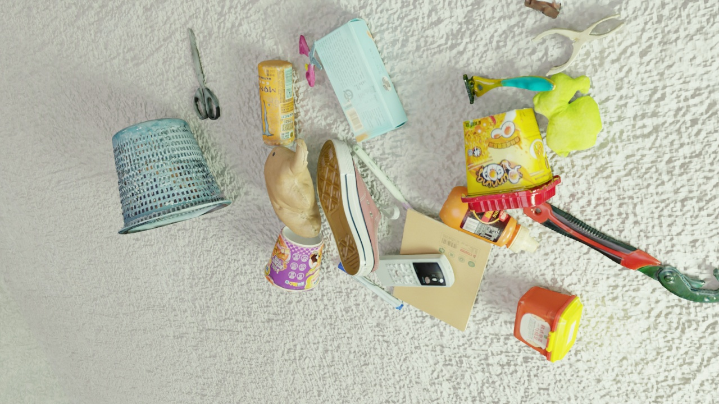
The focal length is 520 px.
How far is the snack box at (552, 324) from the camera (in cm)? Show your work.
Endpoints: (566, 294), (549, 360)
Actual span ≈ 10.3 cm
Apparent span = √((566 - 549)² + (360 - 294)²) = 68 px
Depth = focal length × actual span / apparent span = 520 × 10.3 / 68 = 78.8 cm
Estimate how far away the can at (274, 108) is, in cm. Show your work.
Endpoints: (275, 59), (279, 145)
Actual span ≈ 15.0 cm
Apparent span = √((279 - 275)² + (145 - 59)²) = 86 px
Depth = focal length × actual span / apparent span = 520 × 15.0 / 86 = 90.7 cm
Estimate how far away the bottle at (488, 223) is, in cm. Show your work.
Endpoints: (446, 198), (534, 251)
Actual span ≈ 15.3 cm
Apparent span = √((534 - 446)² + (251 - 198)²) = 103 px
Depth = focal length × actual span / apparent span = 520 × 15.3 / 103 = 77.2 cm
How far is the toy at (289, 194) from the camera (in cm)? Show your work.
Endpoints: (282, 146), (301, 236)
Actual span ≈ 15.9 cm
Apparent span = √((301 - 282)² + (236 - 146)²) = 92 px
Depth = focal length × actual span / apparent span = 520 × 15.9 / 92 = 89.9 cm
